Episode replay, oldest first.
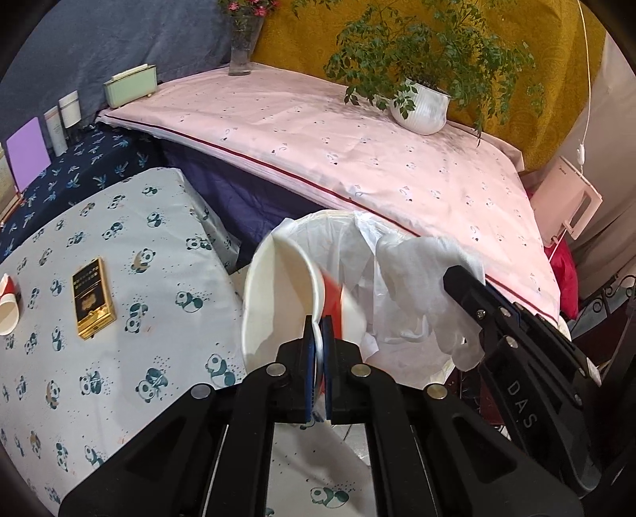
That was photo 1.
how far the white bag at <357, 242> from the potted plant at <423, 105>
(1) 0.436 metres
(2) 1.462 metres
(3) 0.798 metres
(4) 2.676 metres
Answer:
(1)
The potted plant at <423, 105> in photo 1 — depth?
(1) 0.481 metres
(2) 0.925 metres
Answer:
(1)
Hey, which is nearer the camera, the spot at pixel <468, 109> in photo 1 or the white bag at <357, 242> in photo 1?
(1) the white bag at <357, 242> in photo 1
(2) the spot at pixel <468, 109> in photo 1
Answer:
(1)
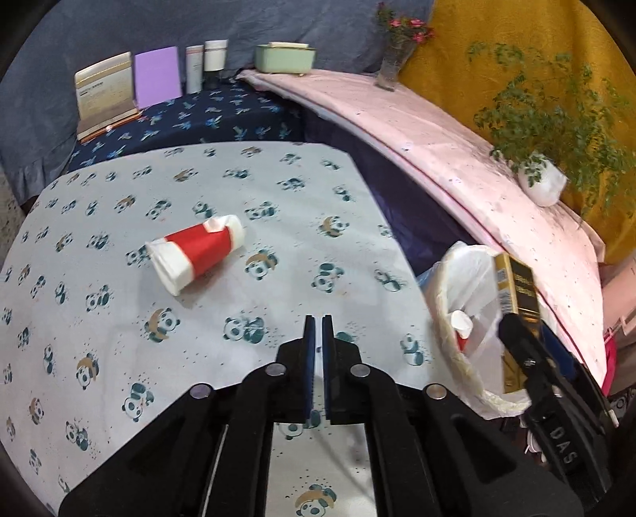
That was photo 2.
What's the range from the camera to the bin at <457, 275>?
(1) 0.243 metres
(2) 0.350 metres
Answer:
(2)
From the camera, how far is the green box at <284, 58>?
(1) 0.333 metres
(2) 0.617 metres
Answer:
(2)
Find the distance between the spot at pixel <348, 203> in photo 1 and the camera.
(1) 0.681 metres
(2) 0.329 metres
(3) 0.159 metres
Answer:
(2)
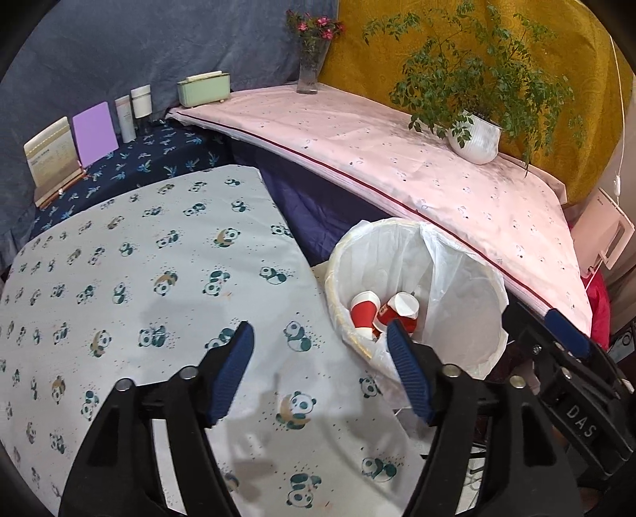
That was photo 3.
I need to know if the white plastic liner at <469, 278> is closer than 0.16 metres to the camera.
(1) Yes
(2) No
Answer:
(2)
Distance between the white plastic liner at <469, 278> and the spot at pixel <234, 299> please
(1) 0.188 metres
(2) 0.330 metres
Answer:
(2)
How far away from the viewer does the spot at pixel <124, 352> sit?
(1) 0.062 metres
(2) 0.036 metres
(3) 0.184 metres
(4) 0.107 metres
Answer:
(3)
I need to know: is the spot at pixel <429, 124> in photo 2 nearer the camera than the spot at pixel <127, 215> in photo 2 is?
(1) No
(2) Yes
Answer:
(1)
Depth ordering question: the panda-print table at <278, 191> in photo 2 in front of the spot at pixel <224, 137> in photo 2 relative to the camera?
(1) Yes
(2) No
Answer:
(1)
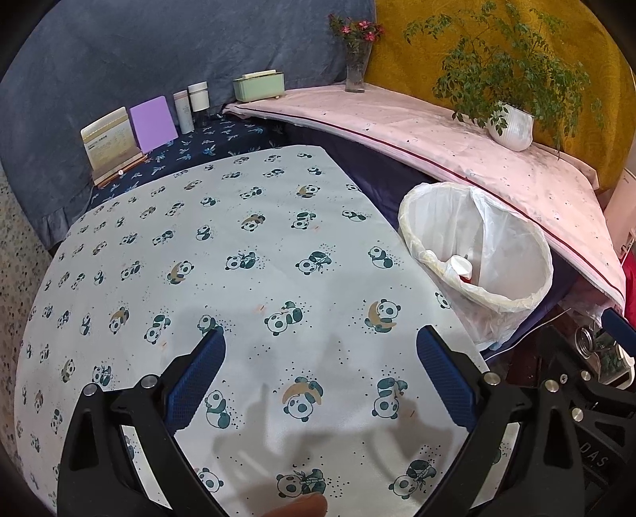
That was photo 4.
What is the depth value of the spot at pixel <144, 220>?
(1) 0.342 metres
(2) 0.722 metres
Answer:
(1)
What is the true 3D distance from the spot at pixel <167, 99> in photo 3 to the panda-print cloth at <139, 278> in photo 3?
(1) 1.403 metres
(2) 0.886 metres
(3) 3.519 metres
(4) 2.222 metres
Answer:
(2)
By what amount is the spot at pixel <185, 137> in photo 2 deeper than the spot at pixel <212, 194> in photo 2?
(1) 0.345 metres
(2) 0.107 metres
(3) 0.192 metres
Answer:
(3)
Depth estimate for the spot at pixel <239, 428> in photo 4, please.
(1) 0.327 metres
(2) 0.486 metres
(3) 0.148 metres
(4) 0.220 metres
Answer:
(3)
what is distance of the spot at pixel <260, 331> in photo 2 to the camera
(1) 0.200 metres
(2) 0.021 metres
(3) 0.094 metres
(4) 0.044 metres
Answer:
(1)
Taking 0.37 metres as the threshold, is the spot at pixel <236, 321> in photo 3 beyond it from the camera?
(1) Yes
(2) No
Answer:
(2)
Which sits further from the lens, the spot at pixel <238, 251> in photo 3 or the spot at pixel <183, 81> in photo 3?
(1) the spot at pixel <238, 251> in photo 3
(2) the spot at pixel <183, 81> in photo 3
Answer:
(2)
